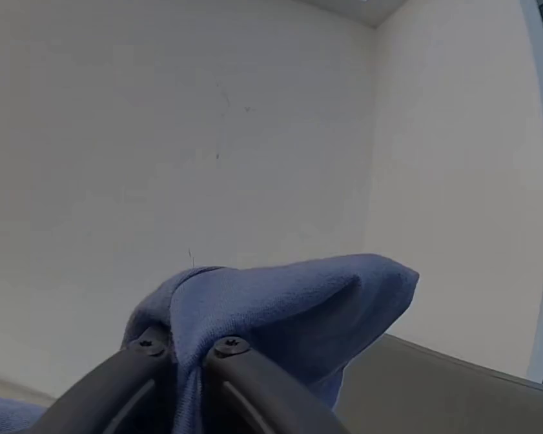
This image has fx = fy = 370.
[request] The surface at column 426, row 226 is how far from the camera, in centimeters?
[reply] about 119.6 cm
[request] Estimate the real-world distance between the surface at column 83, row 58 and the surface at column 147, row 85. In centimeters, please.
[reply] about 28.4 cm
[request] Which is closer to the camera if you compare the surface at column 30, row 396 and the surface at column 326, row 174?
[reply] the surface at column 30, row 396
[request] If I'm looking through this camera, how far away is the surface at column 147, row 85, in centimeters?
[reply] about 126.6 cm
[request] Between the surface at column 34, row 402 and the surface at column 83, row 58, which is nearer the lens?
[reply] the surface at column 34, row 402
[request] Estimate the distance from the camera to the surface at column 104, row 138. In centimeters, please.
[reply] about 120.6 cm
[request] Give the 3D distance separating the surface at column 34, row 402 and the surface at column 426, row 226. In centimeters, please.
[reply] about 147.1 cm
